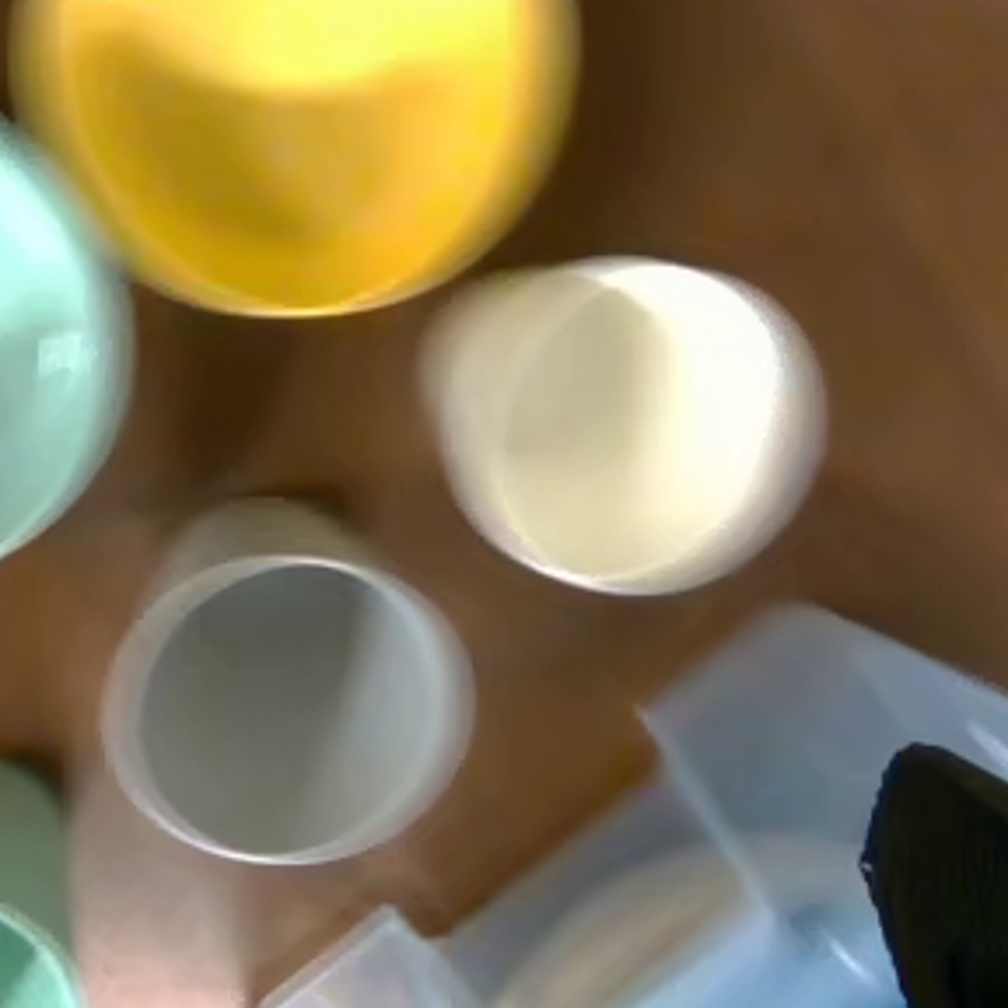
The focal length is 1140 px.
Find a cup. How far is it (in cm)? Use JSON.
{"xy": [624, 379], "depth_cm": 32.9}
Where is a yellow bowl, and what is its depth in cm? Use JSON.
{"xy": [295, 8], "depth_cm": 29.9}
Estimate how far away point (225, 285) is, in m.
0.270
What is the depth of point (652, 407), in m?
0.320
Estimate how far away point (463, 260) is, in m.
0.324
